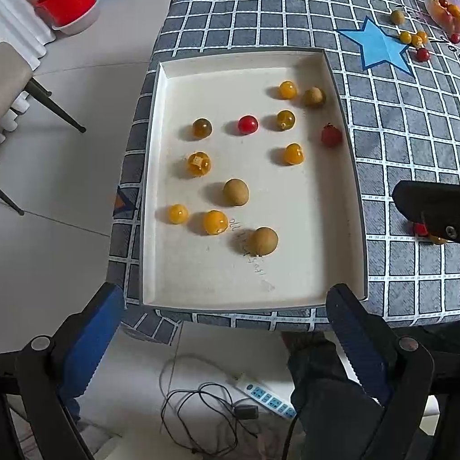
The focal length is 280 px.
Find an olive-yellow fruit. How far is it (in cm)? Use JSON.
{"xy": [262, 242], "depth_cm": 25.4}
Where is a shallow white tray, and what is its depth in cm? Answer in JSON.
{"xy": [310, 201], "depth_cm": 27.7}
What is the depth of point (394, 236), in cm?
25.9
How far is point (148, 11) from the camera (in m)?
1.190
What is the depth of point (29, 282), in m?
0.907
